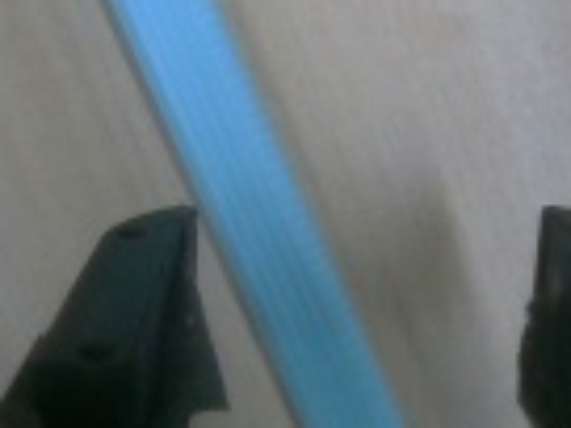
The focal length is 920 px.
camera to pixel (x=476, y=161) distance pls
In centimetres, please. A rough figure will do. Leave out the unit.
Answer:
13
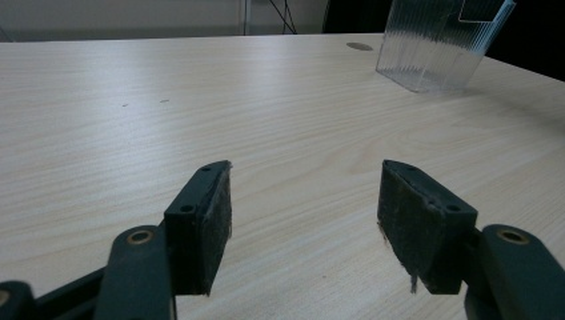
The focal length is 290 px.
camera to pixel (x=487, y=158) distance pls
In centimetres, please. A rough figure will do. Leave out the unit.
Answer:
27
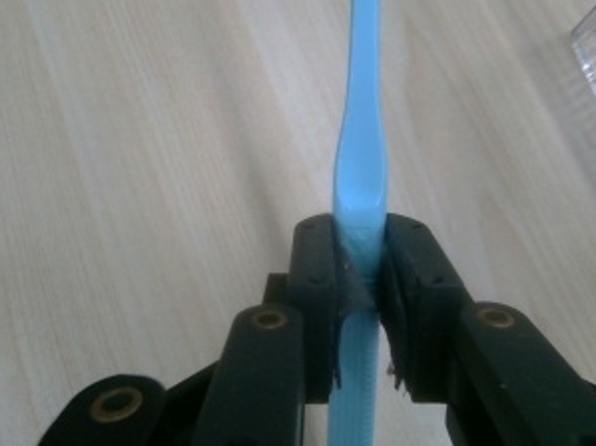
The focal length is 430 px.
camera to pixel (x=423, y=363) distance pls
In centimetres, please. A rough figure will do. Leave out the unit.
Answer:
7
